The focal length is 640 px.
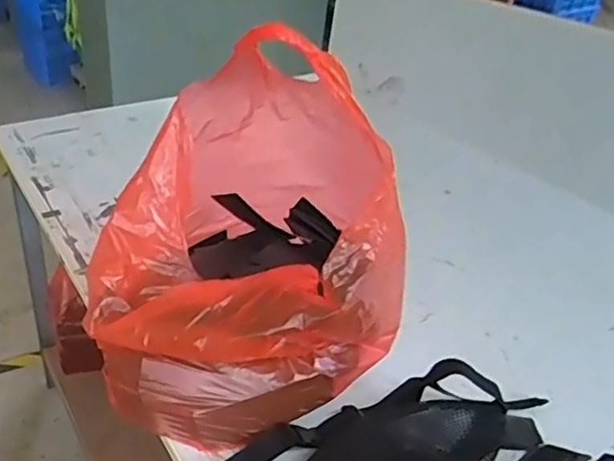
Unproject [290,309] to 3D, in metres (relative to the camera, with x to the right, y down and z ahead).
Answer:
(-0.017, 0.074, 0.595)

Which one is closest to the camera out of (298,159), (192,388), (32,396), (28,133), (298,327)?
(298,327)

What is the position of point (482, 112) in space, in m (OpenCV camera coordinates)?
(0.359, -0.239, 1.569)

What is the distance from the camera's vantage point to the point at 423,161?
1.790 m

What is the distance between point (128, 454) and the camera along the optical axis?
129.3 cm

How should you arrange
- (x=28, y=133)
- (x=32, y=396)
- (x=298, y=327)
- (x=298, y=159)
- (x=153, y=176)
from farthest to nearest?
(x=32, y=396) > (x=28, y=133) > (x=298, y=159) > (x=153, y=176) > (x=298, y=327)

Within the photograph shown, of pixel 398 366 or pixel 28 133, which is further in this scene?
pixel 28 133

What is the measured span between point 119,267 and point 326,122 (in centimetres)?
29.1

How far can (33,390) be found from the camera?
1.722 m

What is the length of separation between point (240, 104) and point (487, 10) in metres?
0.832

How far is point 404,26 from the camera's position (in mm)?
1635

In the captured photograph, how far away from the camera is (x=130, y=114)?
1.494 m

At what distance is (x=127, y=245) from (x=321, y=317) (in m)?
0.272

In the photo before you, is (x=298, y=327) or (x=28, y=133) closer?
(x=298, y=327)

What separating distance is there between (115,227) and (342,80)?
283 mm

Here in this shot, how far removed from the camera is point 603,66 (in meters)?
1.270

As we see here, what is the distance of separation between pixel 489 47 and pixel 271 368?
1.024 metres

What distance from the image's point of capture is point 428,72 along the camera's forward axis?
64.32 inches

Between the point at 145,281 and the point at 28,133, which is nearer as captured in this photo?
the point at 145,281

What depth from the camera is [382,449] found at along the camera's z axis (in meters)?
0.671

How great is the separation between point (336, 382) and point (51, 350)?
116.9 centimetres

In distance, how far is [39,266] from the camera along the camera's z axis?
1507 mm

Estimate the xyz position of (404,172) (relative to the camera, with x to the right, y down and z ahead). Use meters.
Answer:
(0.238, -0.140, 1.841)
